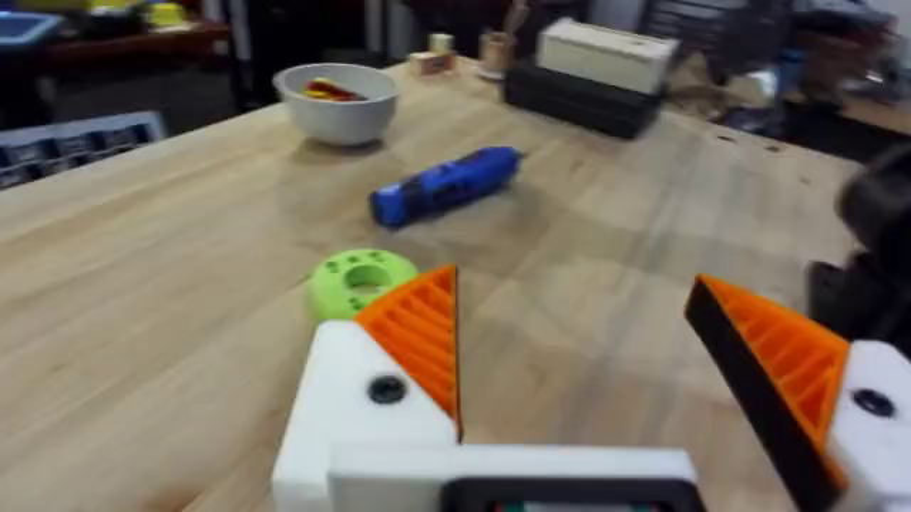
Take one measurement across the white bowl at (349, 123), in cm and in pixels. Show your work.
True size ~ 12.6 cm
Edges: (286, 104), (395, 104)
Size in pixels = 395 - 286 = 109 px
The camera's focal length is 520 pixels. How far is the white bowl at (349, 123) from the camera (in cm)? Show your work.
Distance from the camera = focal length * true size / size in pixels = 520 * 12.6 / 109 = 60.1 cm
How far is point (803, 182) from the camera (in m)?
0.721
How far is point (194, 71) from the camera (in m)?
3.399
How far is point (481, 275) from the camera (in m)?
0.472
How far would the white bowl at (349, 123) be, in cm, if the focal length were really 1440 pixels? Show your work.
Distance from the camera = focal length * true size / size in pixels = 1440 * 12.6 / 109 = 166.5 cm
